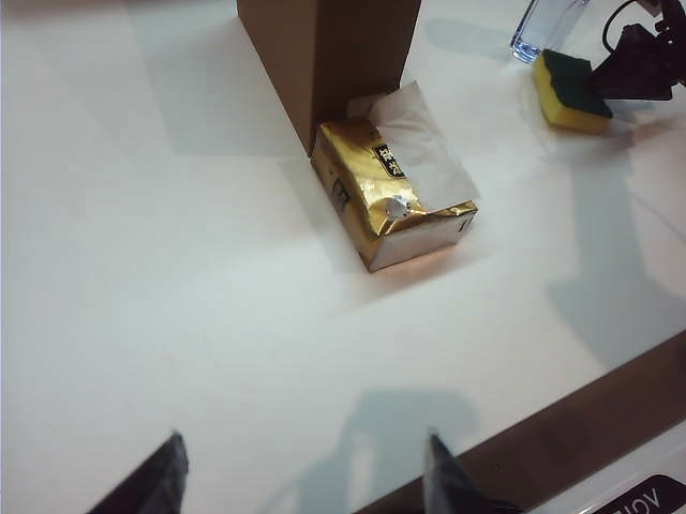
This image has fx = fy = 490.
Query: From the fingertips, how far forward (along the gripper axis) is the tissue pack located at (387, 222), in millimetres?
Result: 300 millimetres ahead.
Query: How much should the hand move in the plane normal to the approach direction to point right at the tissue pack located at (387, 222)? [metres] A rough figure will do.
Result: Shift 0.04 metres right and 0.09 metres down.
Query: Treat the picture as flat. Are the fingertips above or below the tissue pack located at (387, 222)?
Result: In the picture, the fingertips are below the tissue pack located at (387, 222).
